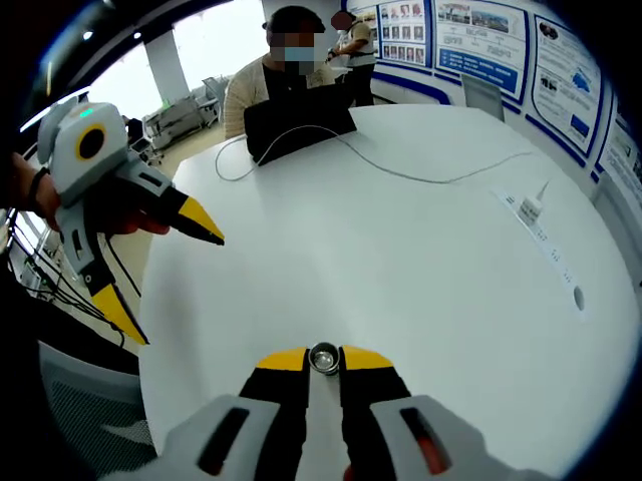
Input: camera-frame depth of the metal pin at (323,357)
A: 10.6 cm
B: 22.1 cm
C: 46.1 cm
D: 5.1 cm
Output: A
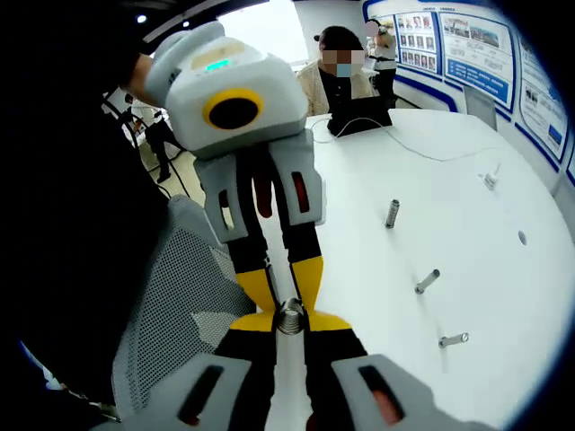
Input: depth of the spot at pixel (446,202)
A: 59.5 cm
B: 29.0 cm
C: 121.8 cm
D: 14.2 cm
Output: B
